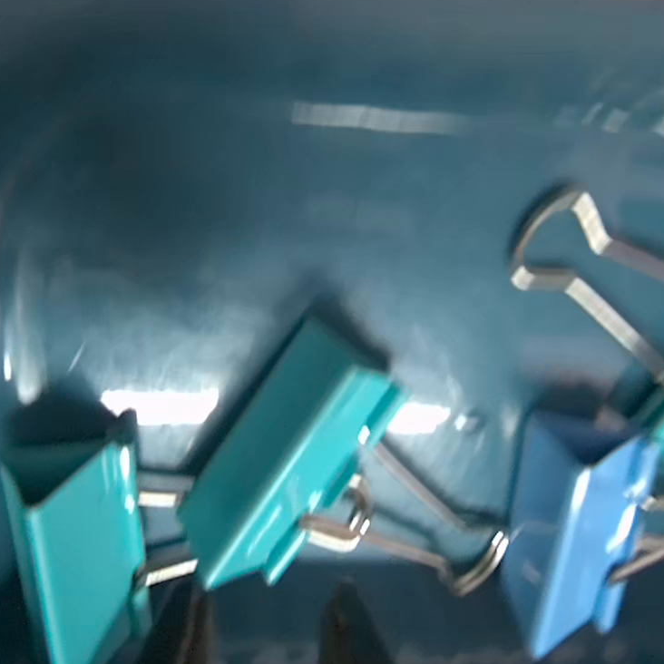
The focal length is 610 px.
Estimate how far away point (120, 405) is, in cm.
13.0
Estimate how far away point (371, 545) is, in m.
0.151
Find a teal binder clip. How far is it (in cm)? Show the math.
Pixel: (280, 467)
Edges: (228, 431), (332, 503)
Size in the image = sqrt((332 - 228)**2 + (503 - 431)**2) = 126 px
Physical size ~ 2.8 cm
Depth = focal length * physical size / size in the image = 610 * 2.8 / 126 = 13.6 cm
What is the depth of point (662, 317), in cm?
14.0
